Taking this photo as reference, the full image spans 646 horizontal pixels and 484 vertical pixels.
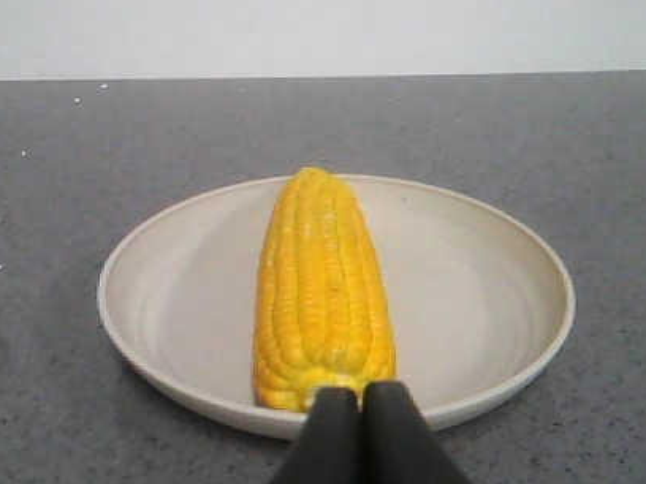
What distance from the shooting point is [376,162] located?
1.664ft

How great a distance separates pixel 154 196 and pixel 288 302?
8.30 inches

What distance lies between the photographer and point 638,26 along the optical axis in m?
0.673

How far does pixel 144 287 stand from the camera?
13.59 inches

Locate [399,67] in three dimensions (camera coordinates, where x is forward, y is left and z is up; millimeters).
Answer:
(672, -66, 151)

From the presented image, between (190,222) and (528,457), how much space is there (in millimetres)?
195

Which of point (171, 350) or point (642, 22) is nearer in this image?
point (171, 350)

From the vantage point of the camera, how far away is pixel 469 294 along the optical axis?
354 millimetres

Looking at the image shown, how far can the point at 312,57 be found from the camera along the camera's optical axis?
66.1 cm

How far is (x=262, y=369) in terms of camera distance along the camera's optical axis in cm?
26.2

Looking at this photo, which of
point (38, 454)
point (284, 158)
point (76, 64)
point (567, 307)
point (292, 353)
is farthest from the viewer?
point (76, 64)

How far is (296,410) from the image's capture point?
10.10 inches

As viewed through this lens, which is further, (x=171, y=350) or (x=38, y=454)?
(x=171, y=350)

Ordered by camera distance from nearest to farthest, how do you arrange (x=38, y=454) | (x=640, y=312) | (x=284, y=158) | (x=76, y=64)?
1. (x=38, y=454)
2. (x=640, y=312)
3. (x=284, y=158)
4. (x=76, y=64)

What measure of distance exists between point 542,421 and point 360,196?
162mm

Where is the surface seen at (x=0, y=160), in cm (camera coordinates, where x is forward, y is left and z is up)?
(50.4, 20.2, 5.1)

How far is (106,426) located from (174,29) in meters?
0.427

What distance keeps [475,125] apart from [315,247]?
0.989 ft

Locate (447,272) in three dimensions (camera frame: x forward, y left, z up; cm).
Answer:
(37.1, -5.9, -1.5)

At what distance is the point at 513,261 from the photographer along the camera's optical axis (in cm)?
36.1

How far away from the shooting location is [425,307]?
0.346 m

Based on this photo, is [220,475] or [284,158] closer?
[220,475]

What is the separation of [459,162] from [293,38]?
217 millimetres
